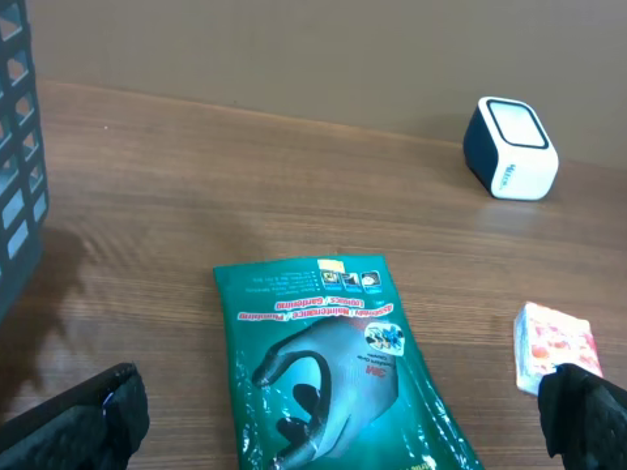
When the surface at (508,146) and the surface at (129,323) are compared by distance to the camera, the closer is the surface at (129,323).
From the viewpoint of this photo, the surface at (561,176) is 599 millimeters away.
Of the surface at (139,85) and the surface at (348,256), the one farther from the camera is the surface at (139,85).
